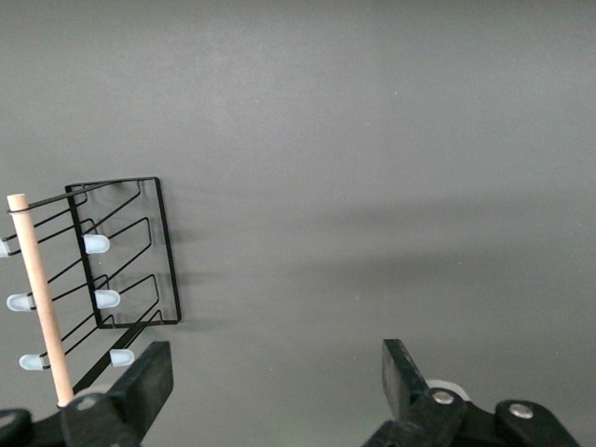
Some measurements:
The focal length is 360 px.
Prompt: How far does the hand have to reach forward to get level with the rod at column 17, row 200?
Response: 7.1 in.

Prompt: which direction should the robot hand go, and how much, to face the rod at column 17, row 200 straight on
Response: Left by 10.2 in; up by 2.8 in.

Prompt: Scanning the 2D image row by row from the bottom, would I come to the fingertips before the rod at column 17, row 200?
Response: Yes.

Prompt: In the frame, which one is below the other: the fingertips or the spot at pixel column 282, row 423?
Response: The spot at pixel column 282, row 423.

